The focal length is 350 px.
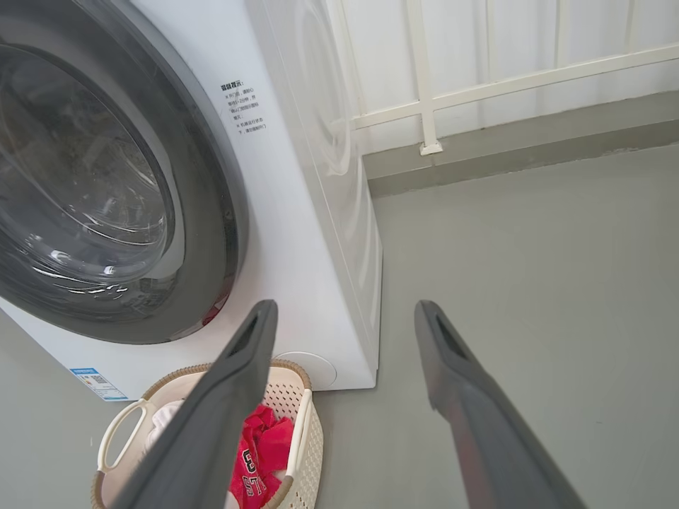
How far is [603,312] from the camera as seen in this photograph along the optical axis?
63.9 cm

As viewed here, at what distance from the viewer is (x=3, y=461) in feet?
2.387

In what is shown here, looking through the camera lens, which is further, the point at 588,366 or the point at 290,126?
the point at 588,366

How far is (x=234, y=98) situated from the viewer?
0.354m

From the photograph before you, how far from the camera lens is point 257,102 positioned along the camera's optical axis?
354mm

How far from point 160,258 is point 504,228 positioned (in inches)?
33.46

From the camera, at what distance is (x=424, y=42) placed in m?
1.153

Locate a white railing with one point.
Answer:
(521, 86)

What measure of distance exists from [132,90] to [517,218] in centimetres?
94.6

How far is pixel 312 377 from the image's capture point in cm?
60.2

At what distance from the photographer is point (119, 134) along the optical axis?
0.413m

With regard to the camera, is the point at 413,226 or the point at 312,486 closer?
the point at 312,486

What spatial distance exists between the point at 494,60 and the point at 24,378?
1816mm

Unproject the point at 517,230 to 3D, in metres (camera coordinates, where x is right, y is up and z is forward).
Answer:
(0.473, 0.063, 0.931)

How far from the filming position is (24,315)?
0.606 metres

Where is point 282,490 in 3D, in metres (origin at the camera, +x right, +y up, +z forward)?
(-0.066, -0.275, 0.376)

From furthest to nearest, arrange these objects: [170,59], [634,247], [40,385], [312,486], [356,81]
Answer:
1. [356,81]
2. [40,385]
3. [634,247]
4. [312,486]
5. [170,59]

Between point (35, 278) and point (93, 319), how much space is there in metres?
0.109
